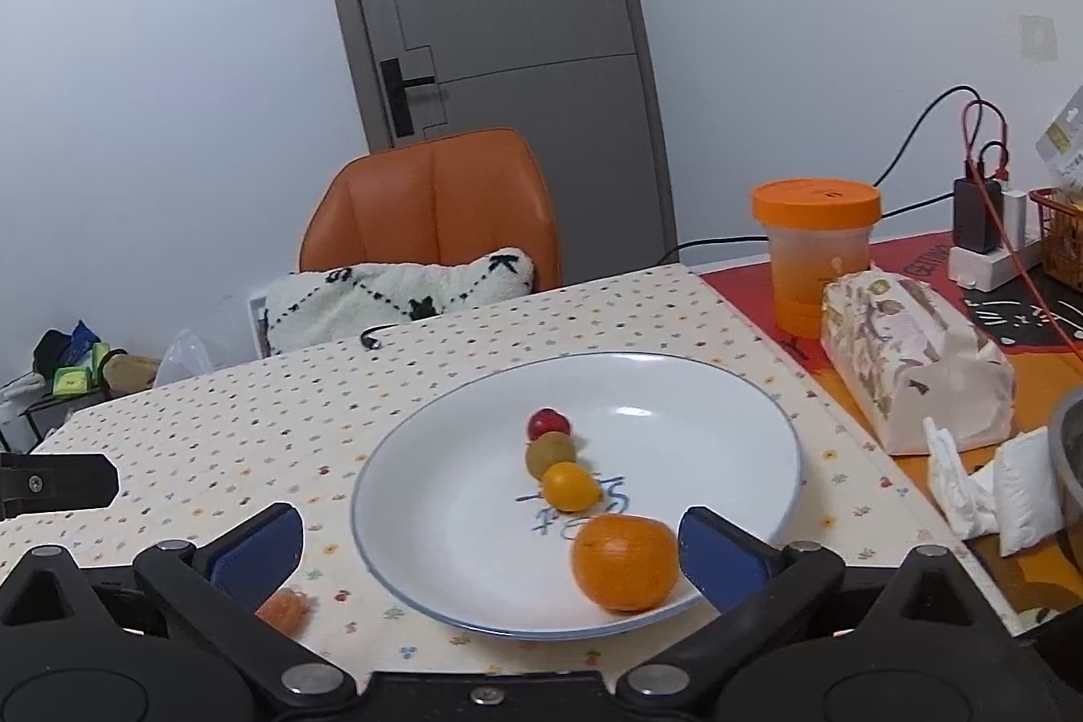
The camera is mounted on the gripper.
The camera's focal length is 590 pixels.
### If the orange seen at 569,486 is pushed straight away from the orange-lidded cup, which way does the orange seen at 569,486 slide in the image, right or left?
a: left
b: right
a

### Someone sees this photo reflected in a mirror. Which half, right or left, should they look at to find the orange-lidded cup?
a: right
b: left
b

